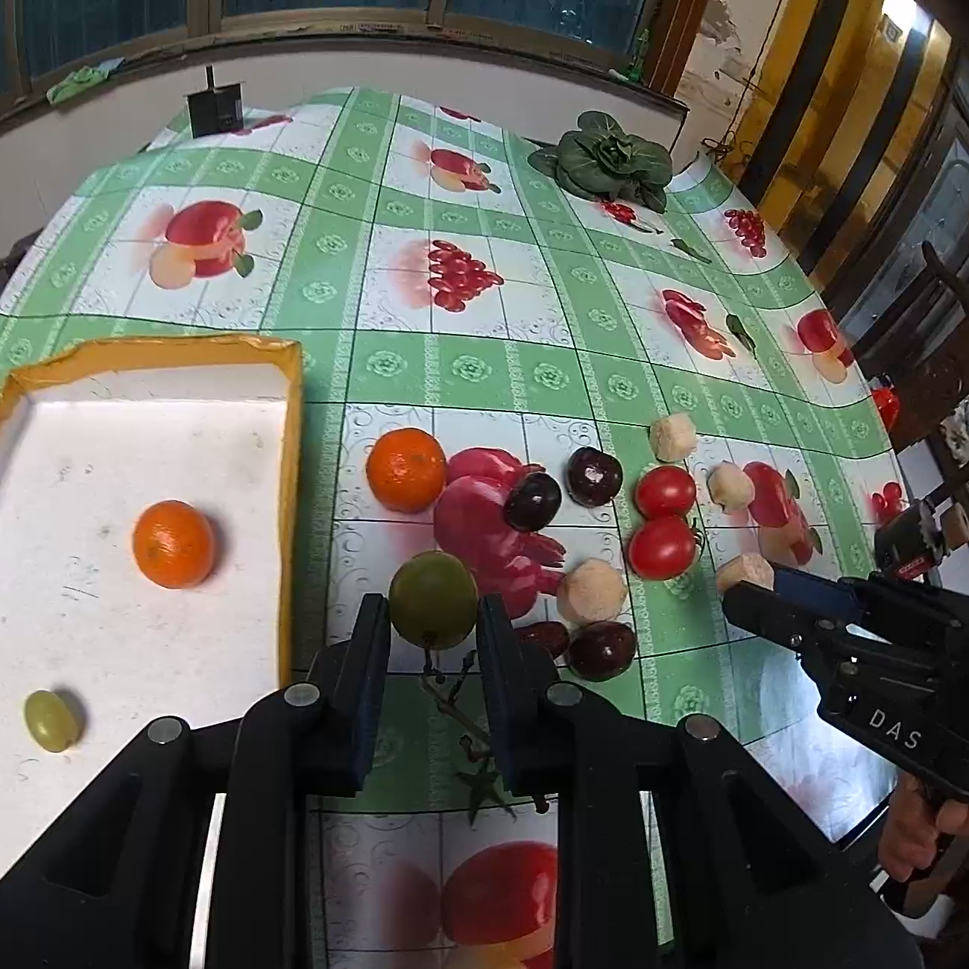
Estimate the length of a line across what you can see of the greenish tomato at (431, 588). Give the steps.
Actual span ~ 2.8 cm
Edges: (427, 550), (439, 650)
Span in the image = sqrt((439 - 427)**2 + (650 - 550)**2) = 101 px
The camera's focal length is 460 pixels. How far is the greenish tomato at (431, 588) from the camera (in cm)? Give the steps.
Distance = focal length * actual span / span in the image = 460 * 2.8 / 101 = 12.8 cm
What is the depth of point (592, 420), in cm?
25.5
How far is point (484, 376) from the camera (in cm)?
25.8
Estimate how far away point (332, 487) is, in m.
0.212
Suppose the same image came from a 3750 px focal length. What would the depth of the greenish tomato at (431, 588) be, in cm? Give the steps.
Distance = focal length * actual span / span in the image = 3750 * 2.8 / 101 = 104.0 cm
